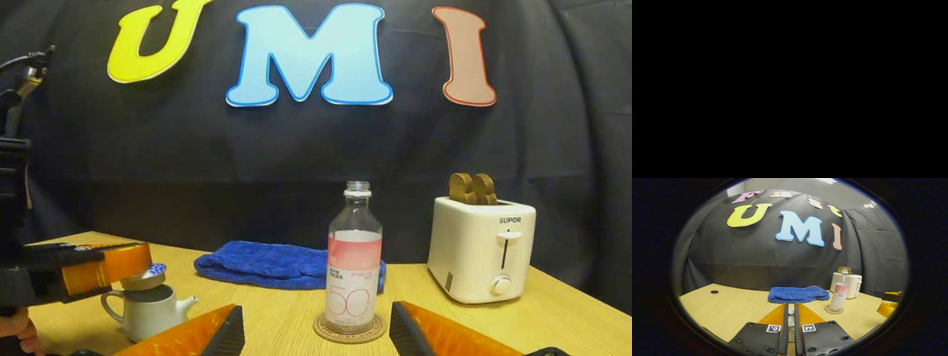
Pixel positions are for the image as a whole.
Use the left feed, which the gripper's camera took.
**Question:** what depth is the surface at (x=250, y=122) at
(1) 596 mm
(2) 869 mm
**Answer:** 1

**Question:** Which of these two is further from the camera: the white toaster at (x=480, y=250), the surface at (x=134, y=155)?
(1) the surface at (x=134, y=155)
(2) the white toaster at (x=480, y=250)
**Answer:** 1

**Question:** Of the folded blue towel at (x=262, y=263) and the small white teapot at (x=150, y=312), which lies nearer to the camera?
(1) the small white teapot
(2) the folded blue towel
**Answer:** 1

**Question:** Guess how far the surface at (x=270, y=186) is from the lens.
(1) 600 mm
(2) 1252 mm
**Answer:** 1

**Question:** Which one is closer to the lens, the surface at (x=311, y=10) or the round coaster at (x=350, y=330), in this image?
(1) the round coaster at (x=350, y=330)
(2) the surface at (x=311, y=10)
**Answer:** 1

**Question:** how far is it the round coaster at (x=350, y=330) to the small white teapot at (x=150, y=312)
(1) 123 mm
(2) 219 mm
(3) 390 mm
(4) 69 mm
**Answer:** 2

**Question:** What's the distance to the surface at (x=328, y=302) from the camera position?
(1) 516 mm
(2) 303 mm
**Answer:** 2

